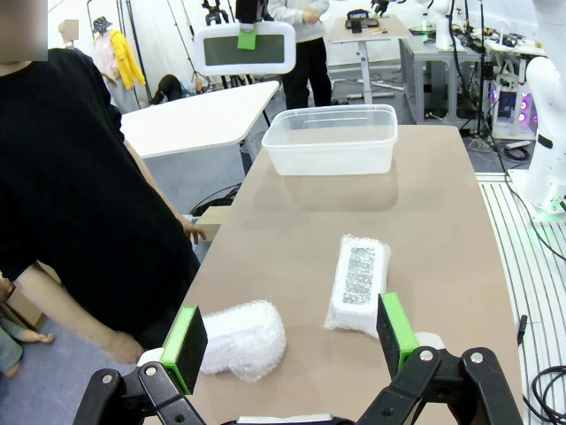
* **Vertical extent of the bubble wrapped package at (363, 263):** 2.3 in.
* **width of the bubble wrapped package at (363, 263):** 3.1 in.
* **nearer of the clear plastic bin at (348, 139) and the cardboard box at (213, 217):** The clear plastic bin.
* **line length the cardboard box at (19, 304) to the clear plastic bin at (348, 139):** 92.5 in.
